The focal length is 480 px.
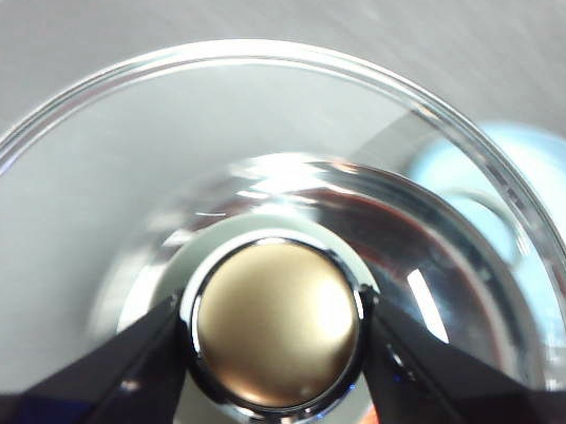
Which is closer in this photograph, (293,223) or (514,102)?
(293,223)

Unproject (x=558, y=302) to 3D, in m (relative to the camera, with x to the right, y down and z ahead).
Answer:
(0.094, 0.031, 0.167)

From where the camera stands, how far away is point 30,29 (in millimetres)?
570

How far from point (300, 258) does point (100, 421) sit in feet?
0.175

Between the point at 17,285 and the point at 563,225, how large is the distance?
0.494 m

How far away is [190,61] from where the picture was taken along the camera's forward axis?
21.6 centimetres

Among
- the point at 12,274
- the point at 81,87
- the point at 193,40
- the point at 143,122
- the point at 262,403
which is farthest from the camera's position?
the point at 193,40

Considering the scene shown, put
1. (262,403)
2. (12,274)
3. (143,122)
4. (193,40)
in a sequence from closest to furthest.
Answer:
(262,403) < (12,274) < (143,122) < (193,40)

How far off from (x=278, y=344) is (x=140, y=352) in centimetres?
2.9

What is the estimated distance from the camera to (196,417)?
115 mm

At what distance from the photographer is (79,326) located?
0.405m

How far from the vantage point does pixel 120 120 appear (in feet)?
1.659

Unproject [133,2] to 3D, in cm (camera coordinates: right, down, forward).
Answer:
(-18.5, -26.1, 59.1)

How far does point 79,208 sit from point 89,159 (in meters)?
0.056

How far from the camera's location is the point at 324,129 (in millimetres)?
499

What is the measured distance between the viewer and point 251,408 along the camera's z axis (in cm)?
10.2

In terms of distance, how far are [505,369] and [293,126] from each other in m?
0.366

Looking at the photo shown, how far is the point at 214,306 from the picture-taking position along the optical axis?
107 mm

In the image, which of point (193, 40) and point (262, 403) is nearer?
point (262, 403)

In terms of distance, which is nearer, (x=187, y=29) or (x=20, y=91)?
(x=20, y=91)

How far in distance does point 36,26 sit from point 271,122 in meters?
0.321

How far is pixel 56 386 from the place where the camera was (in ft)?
0.260

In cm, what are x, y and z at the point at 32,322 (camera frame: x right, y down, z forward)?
(-21.3, 9.4, 40.8)
